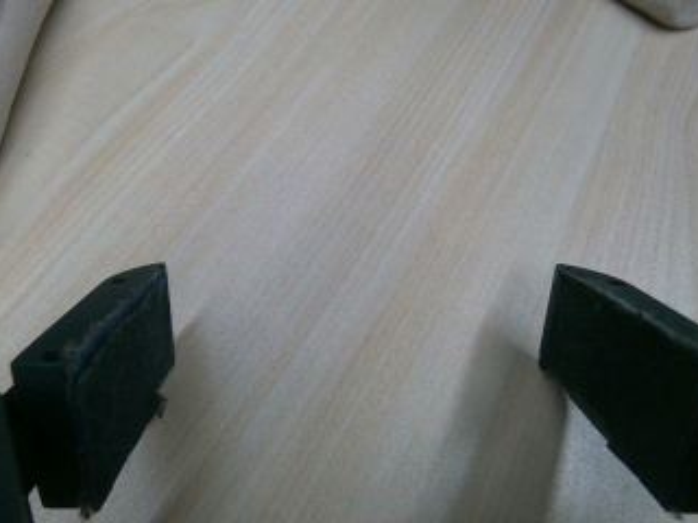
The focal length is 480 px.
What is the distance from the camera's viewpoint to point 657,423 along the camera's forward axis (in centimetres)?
7.1

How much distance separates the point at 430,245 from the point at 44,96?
0.395ft

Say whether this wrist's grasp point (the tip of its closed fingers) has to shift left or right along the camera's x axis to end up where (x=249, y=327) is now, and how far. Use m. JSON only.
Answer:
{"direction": "left", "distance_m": 0.024}

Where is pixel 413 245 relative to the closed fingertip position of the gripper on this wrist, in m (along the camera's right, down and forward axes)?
(0.014, -0.012, 0.004)

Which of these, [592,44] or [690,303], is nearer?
[690,303]

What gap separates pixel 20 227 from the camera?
0.11 meters

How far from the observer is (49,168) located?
0.12 metres

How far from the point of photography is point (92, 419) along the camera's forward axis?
5.8cm

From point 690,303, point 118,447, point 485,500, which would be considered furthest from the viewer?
point 690,303

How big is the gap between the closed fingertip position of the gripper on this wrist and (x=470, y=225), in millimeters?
34

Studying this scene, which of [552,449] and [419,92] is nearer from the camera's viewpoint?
[552,449]

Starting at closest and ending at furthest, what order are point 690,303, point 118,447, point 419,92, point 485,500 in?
point 118,447
point 485,500
point 690,303
point 419,92

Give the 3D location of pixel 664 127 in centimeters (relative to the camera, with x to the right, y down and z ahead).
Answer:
(9.0, -3.9, 14.2)

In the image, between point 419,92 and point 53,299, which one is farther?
point 419,92

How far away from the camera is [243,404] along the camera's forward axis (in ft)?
0.32

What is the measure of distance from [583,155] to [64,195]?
0.14 meters

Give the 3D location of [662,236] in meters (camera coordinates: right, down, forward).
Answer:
(0.078, -0.006, 0.124)

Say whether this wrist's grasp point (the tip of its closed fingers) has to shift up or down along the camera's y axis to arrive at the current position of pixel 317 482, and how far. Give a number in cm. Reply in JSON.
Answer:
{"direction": "down", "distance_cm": 3.6}

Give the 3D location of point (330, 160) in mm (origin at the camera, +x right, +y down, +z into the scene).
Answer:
(-5, -28, 129)

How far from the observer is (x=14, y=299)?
0.10 metres

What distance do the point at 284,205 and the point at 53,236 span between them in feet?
0.19

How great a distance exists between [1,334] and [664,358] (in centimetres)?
12.6

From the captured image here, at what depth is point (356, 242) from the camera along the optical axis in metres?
0.12

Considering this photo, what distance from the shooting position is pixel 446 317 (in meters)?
0.11

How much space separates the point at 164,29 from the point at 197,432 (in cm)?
12.9

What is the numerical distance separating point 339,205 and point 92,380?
7.7cm

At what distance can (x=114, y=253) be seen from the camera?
0.11 metres
